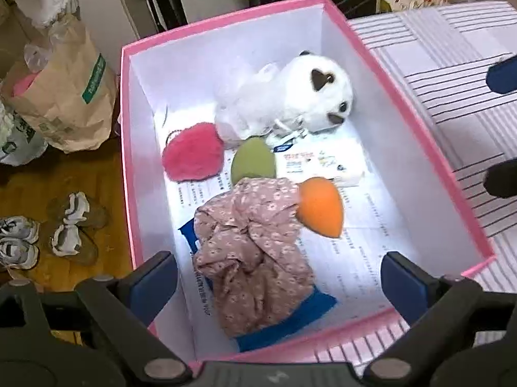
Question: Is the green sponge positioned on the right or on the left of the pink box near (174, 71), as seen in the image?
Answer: right

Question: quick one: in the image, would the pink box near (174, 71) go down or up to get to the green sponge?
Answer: down

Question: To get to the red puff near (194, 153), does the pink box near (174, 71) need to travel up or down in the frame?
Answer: down

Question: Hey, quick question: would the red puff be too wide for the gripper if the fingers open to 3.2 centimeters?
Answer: Yep

